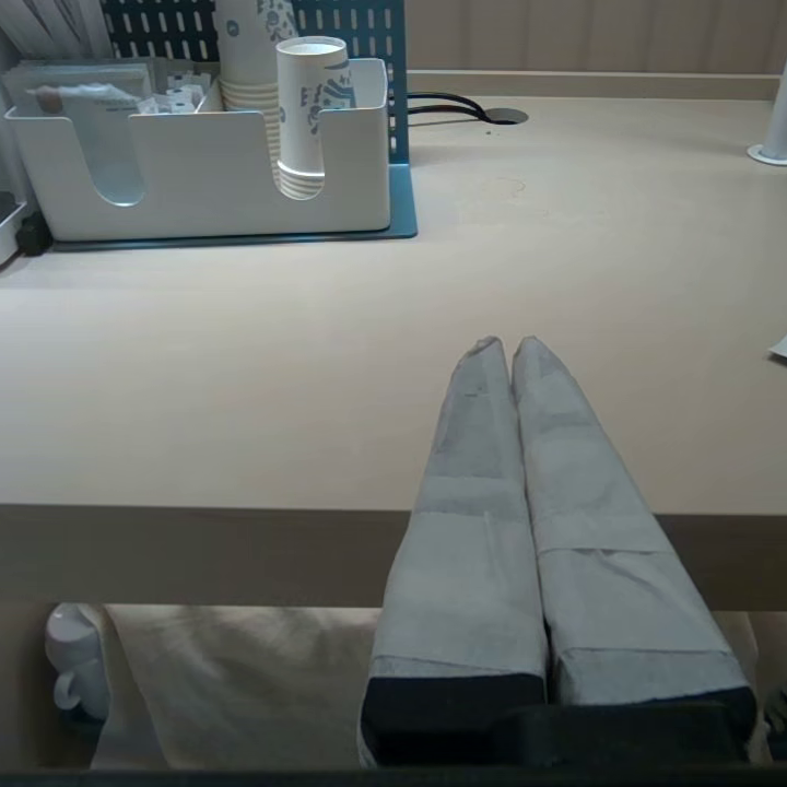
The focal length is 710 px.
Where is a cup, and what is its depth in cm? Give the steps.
Location: (313, 63)
Opposite edges: (279, 107), (355, 105)
Apparent span = √((355 − 279)² + (107 − 105)²) = 76 px
Real span ≈ 5.7 cm
Depth = focal length × real span ÷ apparent span = 710 × 5.7 ÷ 76 = 53.2 cm
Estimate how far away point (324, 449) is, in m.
0.405
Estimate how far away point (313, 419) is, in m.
0.425
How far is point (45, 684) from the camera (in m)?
0.703
